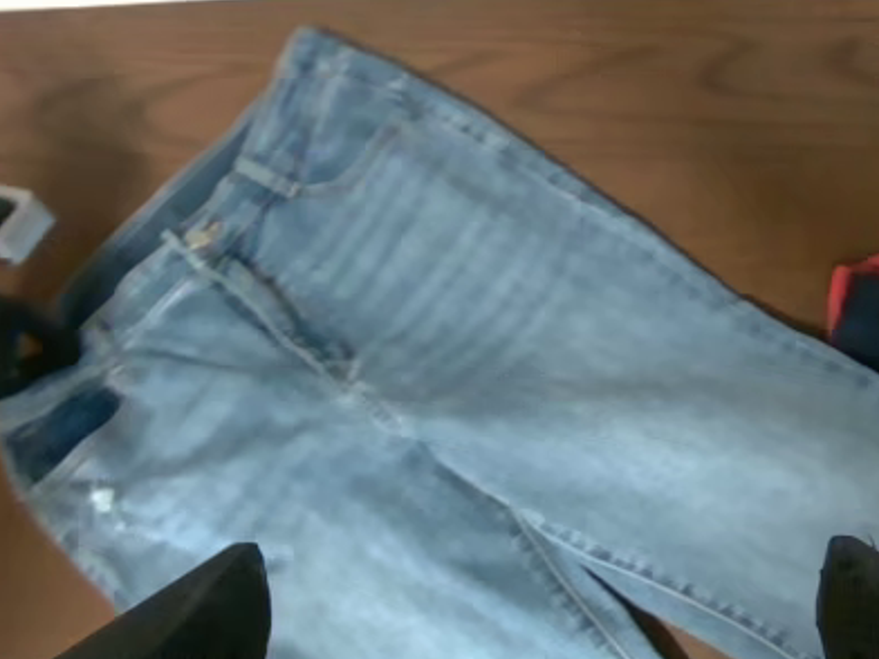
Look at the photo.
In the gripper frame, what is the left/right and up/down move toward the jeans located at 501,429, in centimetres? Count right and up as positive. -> -2.5, -16.7
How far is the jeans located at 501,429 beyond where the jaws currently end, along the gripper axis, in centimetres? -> 31.1
